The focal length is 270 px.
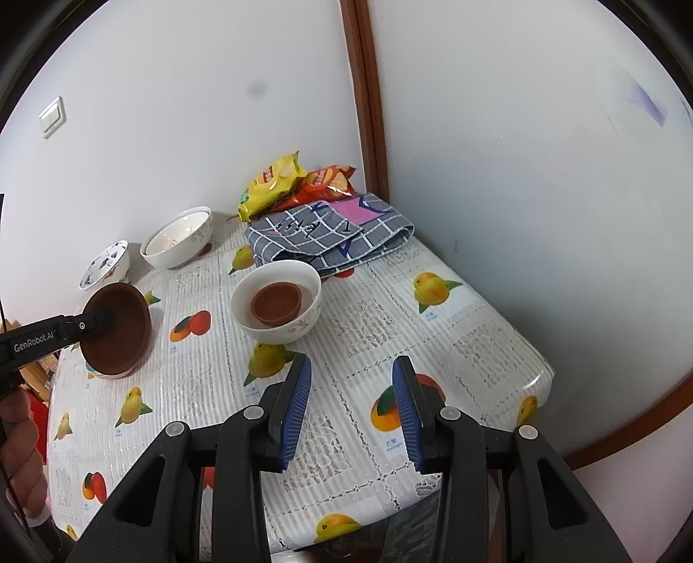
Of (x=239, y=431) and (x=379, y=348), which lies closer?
(x=239, y=431)

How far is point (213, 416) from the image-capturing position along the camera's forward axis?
0.873 feet

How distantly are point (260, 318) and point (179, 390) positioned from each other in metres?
0.16

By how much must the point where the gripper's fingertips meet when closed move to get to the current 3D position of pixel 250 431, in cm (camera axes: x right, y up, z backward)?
(-3.1, -0.4, 6.2)

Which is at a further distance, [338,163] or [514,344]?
[338,163]

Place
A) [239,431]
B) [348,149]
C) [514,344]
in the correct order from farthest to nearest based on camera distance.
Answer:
[348,149], [514,344], [239,431]

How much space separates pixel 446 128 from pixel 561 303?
37.0cm

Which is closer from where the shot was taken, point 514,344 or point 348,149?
point 514,344

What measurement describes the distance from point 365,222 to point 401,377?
39.0 centimetres

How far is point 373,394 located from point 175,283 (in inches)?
17.18

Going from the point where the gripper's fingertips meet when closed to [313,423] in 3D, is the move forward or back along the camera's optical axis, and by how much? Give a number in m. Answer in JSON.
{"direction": "forward", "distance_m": 0.128}

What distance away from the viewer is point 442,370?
28.5cm

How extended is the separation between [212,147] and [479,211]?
609 millimetres

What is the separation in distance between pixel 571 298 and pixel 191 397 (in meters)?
0.55

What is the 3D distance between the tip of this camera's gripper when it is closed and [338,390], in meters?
0.17

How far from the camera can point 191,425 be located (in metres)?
0.26

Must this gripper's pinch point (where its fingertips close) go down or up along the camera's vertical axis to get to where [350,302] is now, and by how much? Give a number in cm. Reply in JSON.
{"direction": "up", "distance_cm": 2.5}

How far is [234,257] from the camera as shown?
18.92 inches

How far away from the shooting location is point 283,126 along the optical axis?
1.815 feet

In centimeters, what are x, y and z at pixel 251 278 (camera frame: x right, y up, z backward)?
(-13.9, 2.3, -35.1)

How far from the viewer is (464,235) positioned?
0.51 meters

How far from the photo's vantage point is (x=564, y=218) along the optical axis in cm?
27.1

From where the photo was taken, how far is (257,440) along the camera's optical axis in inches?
2.70

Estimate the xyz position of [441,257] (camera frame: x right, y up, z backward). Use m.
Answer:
(0.216, 0.090, -0.621)

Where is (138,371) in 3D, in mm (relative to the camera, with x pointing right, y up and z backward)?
(-343, -123, -314)

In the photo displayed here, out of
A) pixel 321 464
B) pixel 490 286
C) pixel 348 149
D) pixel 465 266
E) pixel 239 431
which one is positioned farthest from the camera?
pixel 348 149

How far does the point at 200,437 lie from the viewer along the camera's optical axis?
0.218 feet
